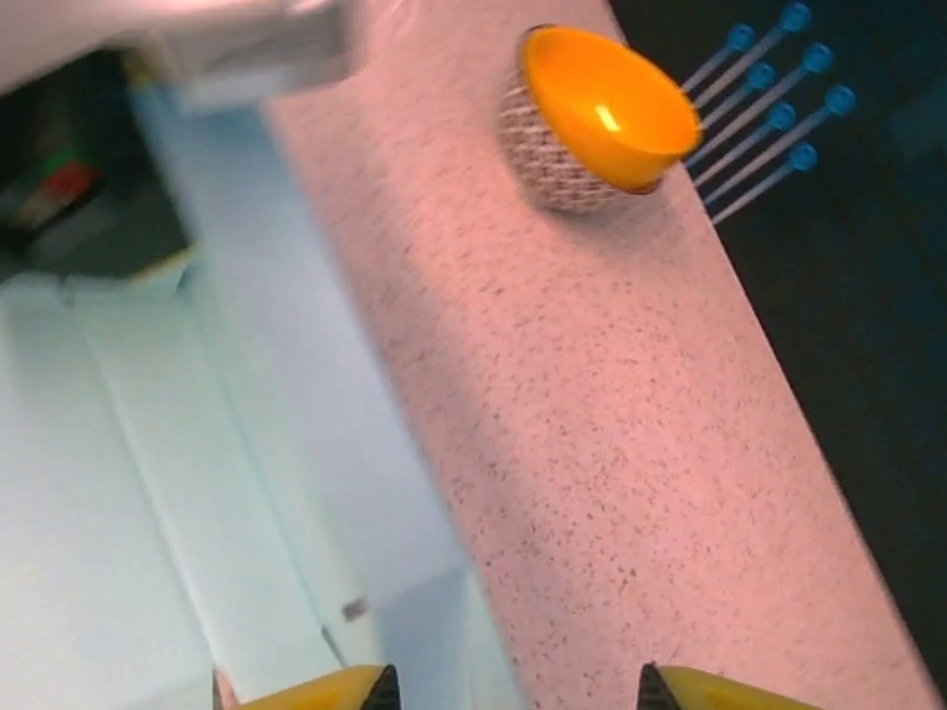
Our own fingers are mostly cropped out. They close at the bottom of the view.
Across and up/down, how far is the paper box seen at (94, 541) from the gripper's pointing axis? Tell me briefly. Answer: Shift 13.9 centimeters to the left and 6.0 centimeters down.
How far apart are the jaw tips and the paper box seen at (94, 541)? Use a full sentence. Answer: The gap from the gripper tips to the paper box seen at (94, 541) is around 19.5 centimeters.
